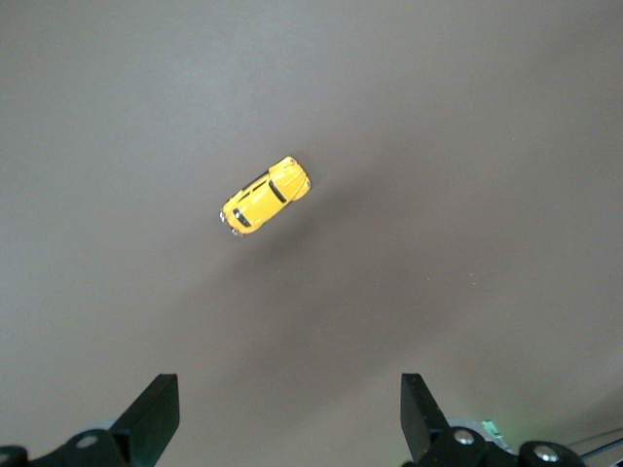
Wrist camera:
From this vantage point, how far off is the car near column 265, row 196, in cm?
~41.9 cm
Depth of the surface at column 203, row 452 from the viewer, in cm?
~54.6 cm
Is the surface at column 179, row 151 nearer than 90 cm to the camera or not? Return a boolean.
True
